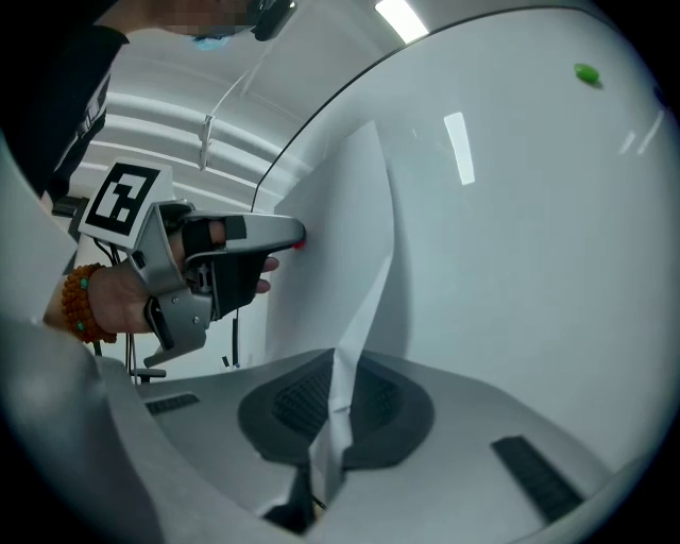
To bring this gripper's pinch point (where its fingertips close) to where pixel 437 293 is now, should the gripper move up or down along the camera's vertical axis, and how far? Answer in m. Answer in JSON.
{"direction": "up", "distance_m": 0.035}

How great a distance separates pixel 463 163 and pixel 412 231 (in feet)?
0.241

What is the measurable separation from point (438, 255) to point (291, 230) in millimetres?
125

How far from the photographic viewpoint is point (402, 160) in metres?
0.140

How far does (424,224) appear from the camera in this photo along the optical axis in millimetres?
120

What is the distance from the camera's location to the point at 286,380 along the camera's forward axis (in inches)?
2.47

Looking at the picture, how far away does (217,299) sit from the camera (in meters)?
0.133

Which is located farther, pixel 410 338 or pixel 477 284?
pixel 410 338

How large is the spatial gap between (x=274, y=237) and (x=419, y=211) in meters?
0.124

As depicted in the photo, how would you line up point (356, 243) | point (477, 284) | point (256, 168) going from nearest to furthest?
point (477, 284)
point (356, 243)
point (256, 168)

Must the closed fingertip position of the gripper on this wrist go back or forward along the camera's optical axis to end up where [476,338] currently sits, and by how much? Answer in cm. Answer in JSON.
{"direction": "back", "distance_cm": 2.5}

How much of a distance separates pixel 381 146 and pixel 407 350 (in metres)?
0.218

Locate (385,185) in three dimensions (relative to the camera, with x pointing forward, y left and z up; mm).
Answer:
(137, -42, 79)

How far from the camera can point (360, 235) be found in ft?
0.475

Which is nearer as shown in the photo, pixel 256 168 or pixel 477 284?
pixel 477 284

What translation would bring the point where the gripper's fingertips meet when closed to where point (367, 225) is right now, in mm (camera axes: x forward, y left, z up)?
(36, -31, 93)

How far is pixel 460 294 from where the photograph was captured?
3.73 inches

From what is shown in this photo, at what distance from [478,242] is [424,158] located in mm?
93

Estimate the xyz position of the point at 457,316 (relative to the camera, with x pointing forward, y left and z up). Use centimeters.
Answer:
(9.4, -8.1, -3.2)

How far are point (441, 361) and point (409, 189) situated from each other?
145 mm

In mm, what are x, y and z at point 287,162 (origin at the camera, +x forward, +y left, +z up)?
(399, 154, 311)

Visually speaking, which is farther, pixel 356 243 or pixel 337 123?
pixel 337 123

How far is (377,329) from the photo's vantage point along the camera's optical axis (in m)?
0.136

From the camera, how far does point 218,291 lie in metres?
0.132

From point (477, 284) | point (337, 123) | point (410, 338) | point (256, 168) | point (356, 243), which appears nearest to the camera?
point (477, 284)

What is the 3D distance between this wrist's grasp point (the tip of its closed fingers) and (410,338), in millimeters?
63

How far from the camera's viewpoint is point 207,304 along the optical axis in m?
0.100
